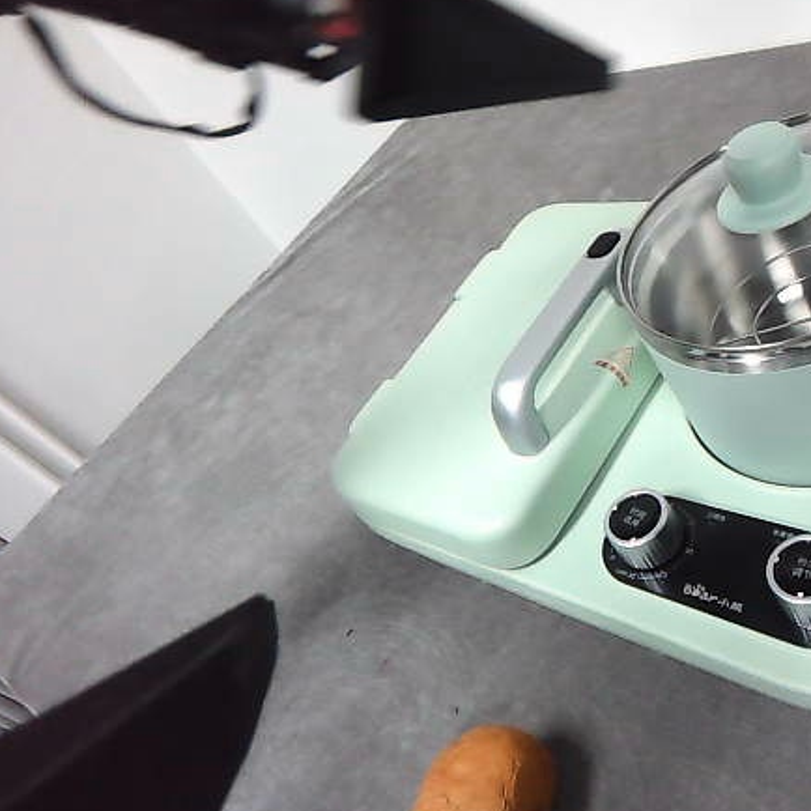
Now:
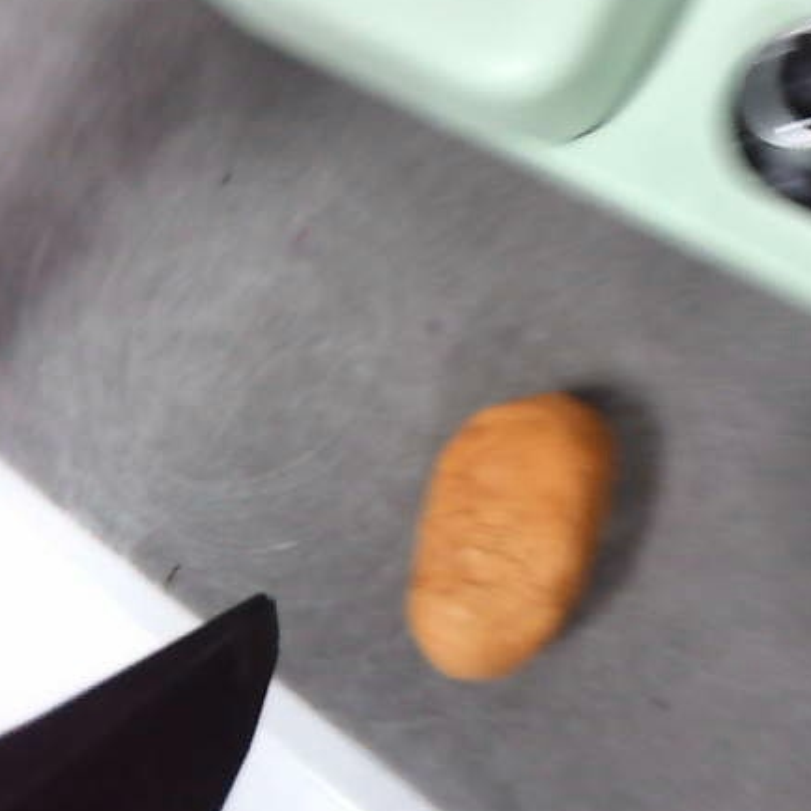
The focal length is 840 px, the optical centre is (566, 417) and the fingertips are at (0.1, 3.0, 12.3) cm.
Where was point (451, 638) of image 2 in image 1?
out of view
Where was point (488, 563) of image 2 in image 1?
out of view
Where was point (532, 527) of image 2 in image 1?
[480, 802]
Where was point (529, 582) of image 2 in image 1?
out of view
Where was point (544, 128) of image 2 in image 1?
[504, 559]
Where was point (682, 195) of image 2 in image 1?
[583, 591]
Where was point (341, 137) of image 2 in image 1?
[420, 598]
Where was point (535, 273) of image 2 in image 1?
[522, 667]
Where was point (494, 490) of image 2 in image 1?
[460, 779]
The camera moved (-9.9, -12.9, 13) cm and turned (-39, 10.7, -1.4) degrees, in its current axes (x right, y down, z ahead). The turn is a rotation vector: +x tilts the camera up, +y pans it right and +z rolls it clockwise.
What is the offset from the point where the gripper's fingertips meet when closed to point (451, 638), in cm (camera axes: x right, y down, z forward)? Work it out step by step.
In image 1: out of view, so can't triangulate
Depth ≈ 24.5 cm
Right of the camera = (x − centre x) × depth ÷ focal length = (451 − 566) × 24.5 ÷ 840 = -3.4 cm
Down from the camera = (y − centre y) × depth ÷ focal length = (638 − 417) × 24.5 ÷ 840 = 6.4 cm
Offset = (right, down, depth) − fingertips = (-3.4, 6.4, 24.5) − (0.1, 3.0, 12.3) = (-3.5, 3.4, 12.2) cm
Between the fingers? no
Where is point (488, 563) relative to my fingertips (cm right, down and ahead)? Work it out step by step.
In image 1: out of view, so can't triangulate
Depth ≈ 24.5 cm
Right of the camera = (x − centre x) × depth ÷ focal length = (488 − 566) × 24.5 ÷ 840 = -2.3 cm
Down from the camera = (y − centre y) × depth ÷ focal length = (563 − 417) × 24.5 ÷ 840 = 4.3 cm
Offset = (right, down, depth) − fingertips = (-2.3, 4.3, 24.5) − (0.1, 3.0, 12.3) = (-2.4, 1.3, 12.2) cm
Between the fingers? no
